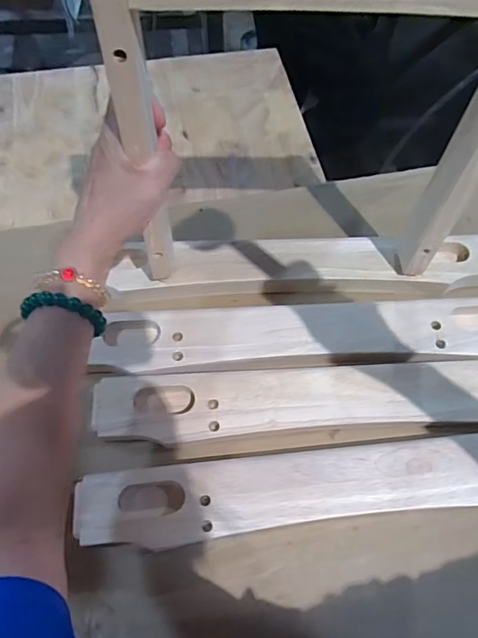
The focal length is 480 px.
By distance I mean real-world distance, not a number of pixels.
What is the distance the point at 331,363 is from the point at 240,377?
0.307 feet

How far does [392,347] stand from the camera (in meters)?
0.482

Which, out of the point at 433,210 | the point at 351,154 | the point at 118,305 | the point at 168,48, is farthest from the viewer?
the point at 168,48

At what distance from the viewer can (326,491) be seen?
1.332 feet

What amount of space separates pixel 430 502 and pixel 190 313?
0.956 ft

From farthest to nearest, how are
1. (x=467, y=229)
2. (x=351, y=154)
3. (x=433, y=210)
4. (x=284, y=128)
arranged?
(x=351, y=154), (x=284, y=128), (x=467, y=229), (x=433, y=210)

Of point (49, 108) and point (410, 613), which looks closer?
point (410, 613)

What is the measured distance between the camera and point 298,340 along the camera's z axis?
1.596 feet

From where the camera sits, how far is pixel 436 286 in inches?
21.05

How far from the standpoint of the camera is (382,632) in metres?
0.376

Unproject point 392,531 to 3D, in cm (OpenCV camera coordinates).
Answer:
(14.2, 19.6, 41.6)

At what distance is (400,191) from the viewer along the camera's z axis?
1.998ft

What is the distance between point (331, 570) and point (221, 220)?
419 millimetres

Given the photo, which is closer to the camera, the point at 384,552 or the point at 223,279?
the point at 384,552

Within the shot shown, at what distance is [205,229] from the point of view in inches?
24.10

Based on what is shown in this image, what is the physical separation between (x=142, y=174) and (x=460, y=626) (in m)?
0.458

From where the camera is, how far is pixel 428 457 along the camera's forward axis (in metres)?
0.424

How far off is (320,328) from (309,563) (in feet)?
0.739

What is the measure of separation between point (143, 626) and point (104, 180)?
0.364m

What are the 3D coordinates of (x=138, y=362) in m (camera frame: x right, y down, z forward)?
(-0.099, 0.045, 0.472)

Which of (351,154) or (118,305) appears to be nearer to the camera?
(118,305)

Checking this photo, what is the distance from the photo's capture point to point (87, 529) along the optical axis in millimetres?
395

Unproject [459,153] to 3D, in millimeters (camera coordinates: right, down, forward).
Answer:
(184, -136, 411)
